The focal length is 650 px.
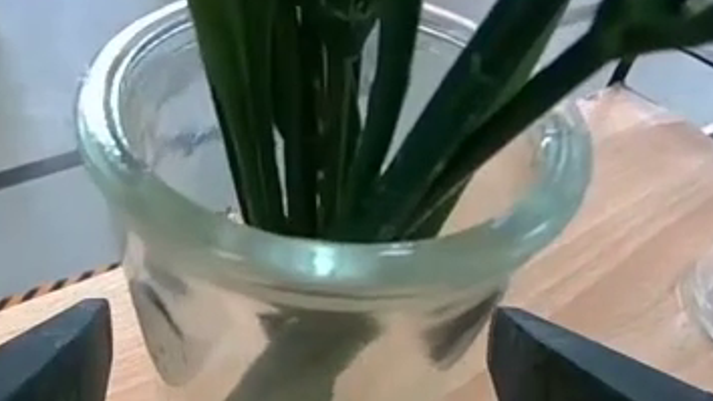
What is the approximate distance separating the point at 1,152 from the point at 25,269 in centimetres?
46.5

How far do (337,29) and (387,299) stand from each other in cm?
3.5

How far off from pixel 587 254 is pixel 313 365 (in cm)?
18.4

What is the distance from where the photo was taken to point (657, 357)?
224 millimetres

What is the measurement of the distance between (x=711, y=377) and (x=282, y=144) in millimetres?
188

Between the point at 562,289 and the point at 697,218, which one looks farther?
the point at 697,218

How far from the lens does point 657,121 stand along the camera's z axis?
1.085 feet

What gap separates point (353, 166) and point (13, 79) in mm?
2246

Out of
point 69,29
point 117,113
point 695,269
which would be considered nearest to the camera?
point 117,113

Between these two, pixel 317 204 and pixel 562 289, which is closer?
pixel 317 204

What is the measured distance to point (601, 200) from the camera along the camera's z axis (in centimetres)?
28.1

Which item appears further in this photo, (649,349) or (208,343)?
(649,349)

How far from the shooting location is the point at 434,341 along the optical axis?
0.10 meters

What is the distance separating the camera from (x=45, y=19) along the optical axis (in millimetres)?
2298

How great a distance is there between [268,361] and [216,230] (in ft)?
0.08

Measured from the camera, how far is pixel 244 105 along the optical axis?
0.09m

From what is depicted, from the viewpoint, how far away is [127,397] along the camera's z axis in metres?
0.18

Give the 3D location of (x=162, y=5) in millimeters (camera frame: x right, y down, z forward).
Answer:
(-756, -759, 2469)

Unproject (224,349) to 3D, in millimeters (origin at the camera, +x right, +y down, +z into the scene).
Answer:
(-20, 23, 97)

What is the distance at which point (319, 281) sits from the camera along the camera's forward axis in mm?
84

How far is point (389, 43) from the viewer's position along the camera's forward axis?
84 millimetres

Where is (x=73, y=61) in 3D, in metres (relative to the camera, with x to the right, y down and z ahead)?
(-0.965, -0.477, 2.120)

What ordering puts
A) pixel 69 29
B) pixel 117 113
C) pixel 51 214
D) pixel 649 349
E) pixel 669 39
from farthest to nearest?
pixel 69 29
pixel 51 214
pixel 649 349
pixel 117 113
pixel 669 39
